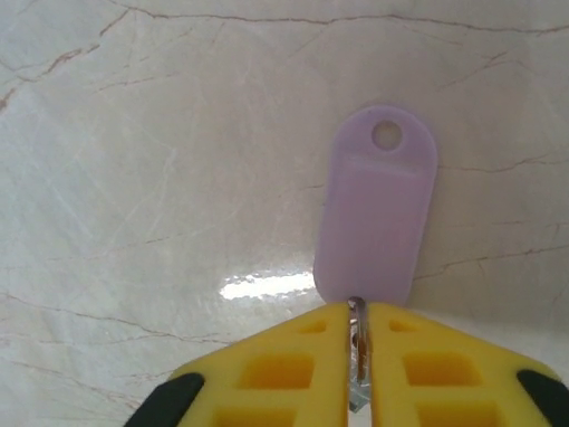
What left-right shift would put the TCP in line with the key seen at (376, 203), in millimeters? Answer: 4 millimetres to the right
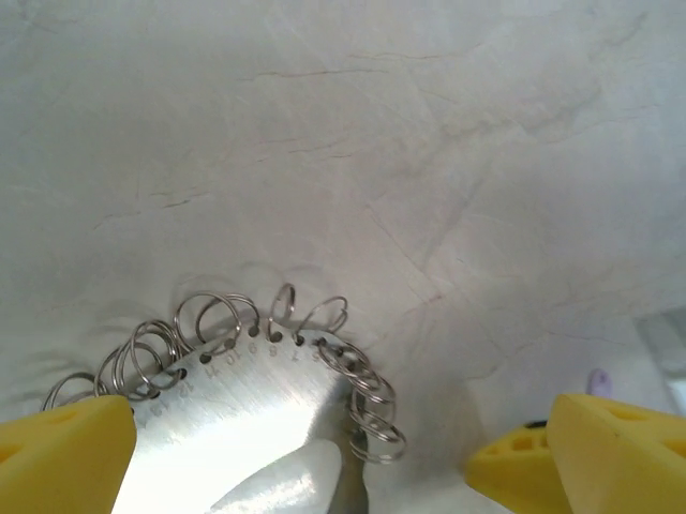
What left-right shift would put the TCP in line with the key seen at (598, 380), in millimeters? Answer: 165 millimetres to the right
